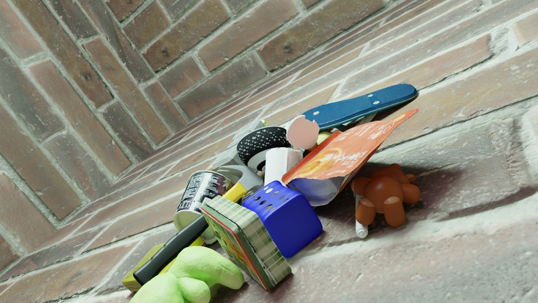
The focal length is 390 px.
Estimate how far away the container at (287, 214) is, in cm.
64.5
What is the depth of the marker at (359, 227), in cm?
58.9
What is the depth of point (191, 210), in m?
0.787
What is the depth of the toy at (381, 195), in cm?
56.0
